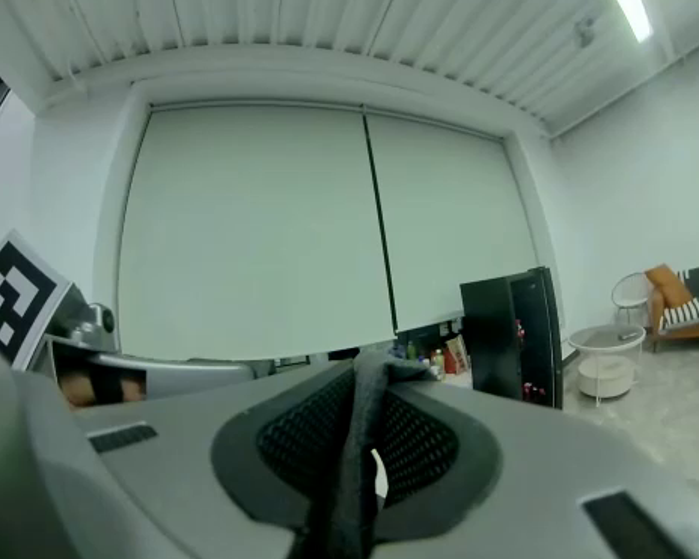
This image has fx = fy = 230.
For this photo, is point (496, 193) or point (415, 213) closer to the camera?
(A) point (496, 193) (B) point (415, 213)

B

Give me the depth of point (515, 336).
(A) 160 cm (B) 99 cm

B

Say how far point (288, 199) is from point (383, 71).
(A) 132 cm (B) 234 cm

A

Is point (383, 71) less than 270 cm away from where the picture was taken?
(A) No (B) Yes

B

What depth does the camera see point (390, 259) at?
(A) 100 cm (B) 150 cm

B

